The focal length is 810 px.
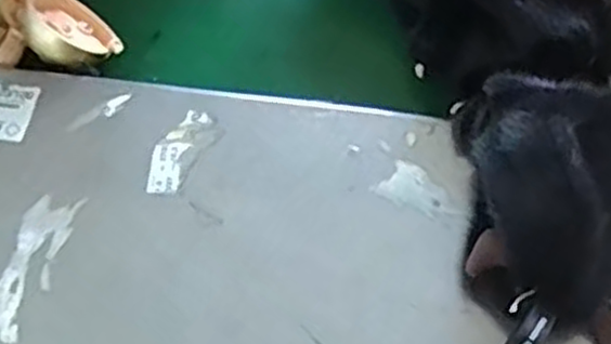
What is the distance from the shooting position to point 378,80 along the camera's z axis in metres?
0.481

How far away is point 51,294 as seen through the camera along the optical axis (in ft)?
1.258

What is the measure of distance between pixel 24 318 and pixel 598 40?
298mm

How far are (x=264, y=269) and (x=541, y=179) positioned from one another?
13.2 centimetres

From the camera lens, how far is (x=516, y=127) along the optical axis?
34.4 cm

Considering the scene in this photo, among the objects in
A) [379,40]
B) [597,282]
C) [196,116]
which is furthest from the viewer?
[379,40]

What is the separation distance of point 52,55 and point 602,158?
0.928 ft

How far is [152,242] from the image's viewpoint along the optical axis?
0.388m

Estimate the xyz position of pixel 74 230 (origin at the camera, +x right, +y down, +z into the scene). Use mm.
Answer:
(-109, 28, 395)

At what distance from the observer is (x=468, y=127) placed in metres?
0.375

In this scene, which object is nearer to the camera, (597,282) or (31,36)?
(597,282)

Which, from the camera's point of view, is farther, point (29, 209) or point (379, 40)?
point (379, 40)

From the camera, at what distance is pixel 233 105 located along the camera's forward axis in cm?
41.4

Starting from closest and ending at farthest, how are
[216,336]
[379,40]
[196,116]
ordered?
[216,336] → [196,116] → [379,40]

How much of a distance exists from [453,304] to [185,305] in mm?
121

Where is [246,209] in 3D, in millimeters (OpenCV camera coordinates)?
(-28, 18, 389)

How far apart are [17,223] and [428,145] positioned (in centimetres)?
19.9

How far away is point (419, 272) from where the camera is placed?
363 mm

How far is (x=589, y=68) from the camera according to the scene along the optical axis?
1.278ft

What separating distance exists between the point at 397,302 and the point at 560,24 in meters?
0.148

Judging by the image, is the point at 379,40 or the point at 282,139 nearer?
the point at 282,139

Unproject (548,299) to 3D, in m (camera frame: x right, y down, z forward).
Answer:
(0.099, 0.052, 0.321)

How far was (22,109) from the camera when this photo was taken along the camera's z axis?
0.426 meters
